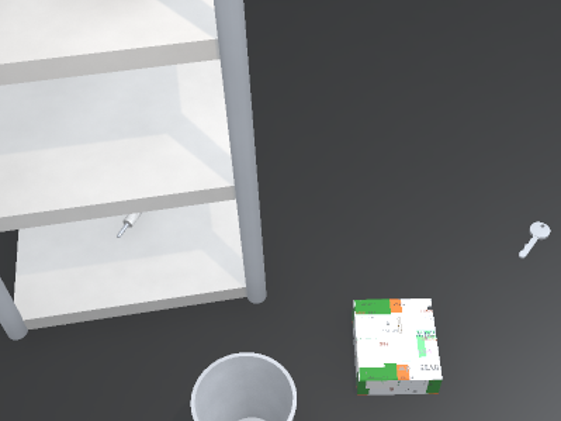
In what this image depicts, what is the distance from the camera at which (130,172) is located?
2.004ft

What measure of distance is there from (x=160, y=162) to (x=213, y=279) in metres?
0.143

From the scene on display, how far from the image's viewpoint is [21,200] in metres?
0.595

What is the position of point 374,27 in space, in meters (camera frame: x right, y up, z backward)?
(0.120, 0.233, -0.979)

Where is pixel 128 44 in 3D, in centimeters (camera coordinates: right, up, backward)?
(-9.7, 10.5, -49.1)

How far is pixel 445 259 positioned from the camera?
738 millimetres

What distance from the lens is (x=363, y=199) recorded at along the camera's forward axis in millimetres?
792

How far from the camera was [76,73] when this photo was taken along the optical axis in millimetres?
496

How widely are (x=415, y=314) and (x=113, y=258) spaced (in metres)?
0.290

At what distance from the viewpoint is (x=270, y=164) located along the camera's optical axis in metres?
0.828

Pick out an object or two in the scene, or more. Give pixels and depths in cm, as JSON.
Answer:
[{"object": "box", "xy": [395, 347], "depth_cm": 64.6}, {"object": "cup", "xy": [245, 411], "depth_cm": 62.7}]

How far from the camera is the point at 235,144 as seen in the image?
555mm

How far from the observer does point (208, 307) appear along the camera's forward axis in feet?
2.331
